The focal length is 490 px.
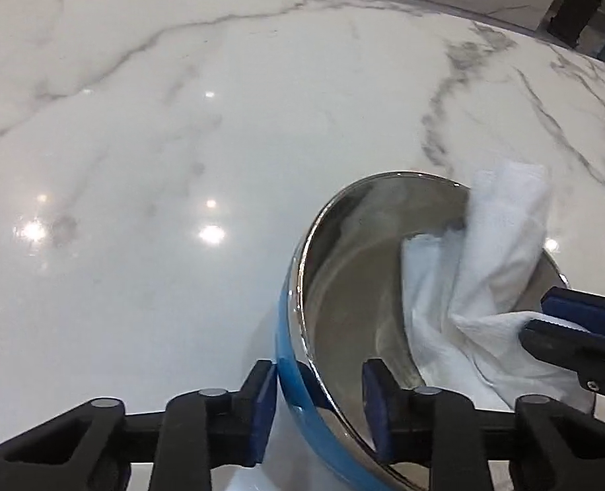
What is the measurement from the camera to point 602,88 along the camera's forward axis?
470 mm

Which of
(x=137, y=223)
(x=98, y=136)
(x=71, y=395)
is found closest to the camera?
(x=71, y=395)

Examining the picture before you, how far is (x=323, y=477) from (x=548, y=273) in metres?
0.128

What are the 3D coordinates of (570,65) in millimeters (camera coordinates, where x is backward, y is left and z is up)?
(-478, -305, 209)

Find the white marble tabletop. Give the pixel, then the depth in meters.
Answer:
(82, 132), 0.262 meters

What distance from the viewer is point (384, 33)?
39.6cm

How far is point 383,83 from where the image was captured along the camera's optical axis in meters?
0.352

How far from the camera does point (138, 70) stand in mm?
301

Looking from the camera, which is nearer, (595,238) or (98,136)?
(98,136)

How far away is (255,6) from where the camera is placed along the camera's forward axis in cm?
37.6

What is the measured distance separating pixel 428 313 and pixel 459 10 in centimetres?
147.3

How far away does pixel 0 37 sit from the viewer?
0.971ft

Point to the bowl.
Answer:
(360, 317)

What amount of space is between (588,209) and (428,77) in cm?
16.4

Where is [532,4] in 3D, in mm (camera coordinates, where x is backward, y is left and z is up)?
(-1349, -741, 795)

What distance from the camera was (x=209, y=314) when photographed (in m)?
0.220

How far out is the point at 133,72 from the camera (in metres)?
0.300

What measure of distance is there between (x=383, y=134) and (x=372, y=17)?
0.535 feet

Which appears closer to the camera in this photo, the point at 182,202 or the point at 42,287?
the point at 42,287
